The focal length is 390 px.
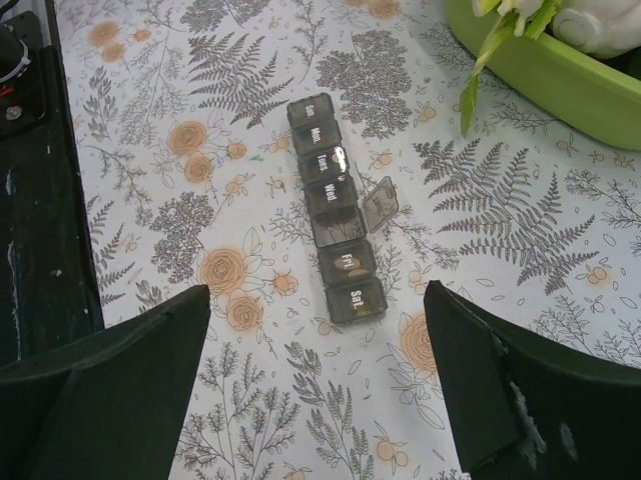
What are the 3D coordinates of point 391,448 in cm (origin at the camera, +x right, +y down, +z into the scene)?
(4.5, 13.2, 25.2)

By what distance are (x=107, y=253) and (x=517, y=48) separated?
36.8 cm

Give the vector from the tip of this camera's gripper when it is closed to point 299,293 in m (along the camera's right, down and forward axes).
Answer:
(-0.015, 0.018, 0.153)

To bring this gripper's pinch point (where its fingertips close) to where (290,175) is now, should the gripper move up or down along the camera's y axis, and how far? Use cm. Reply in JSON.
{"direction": "up", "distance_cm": 7.9}

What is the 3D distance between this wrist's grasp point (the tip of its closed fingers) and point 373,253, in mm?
137

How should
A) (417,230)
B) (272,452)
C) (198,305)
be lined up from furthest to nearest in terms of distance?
(417,230)
(272,452)
(198,305)

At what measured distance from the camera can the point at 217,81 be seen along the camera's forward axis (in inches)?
15.78

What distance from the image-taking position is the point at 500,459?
0.291ft

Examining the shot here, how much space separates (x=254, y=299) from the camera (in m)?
0.31

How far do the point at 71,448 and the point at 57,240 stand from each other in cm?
36.0

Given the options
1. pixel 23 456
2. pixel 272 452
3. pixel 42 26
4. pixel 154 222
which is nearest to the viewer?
pixel 23 456

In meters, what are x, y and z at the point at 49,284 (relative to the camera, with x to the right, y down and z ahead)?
(-0.242, 0.036, 0.348)

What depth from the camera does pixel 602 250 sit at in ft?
0.90

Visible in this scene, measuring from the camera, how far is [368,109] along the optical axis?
1.161 feet

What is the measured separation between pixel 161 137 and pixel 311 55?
170 mm

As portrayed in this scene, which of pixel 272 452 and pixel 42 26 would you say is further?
pixel 42 26

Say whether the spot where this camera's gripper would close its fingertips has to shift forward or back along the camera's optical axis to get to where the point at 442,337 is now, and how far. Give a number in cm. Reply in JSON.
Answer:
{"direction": "back", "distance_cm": 1.9}

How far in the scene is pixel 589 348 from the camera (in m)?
0.25

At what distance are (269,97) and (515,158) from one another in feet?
0.75

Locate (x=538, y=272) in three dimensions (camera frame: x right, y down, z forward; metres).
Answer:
(0.153, 0.020, 0.276)

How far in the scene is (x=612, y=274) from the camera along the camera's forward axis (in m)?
0.27

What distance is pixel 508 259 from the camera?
283 millimetres

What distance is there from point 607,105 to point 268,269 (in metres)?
0.26

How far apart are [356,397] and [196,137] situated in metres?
0.28

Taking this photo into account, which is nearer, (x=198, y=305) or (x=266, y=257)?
(x=198, y=305)

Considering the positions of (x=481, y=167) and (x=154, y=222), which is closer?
(x=481, y=167)

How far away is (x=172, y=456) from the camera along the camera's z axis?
11.4cm
